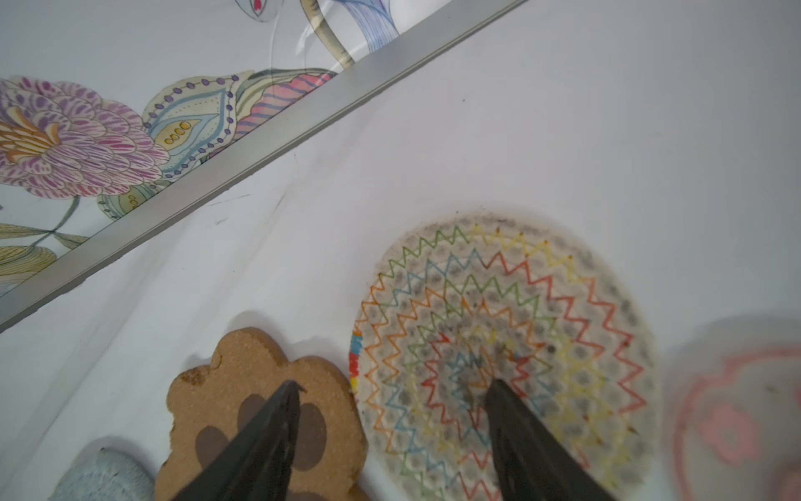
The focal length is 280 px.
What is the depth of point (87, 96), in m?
0.14
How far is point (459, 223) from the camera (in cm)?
11.2
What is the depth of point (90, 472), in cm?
16.0
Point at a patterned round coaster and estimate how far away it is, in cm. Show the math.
Pixel: (493, 298)
Endpoints: (350, 360), (654, 352)
Span in pixels = √((654 − 350)² + (360 − 352)²) = 304 px
True span ≈ 10.5 cm
Distance from the camera = focal length × true span ÷ span in pixels = 280 × 10.5 ÷ 304 = 9.7 cm
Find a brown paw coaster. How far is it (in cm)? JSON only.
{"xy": [218, 393], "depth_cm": 13.2}
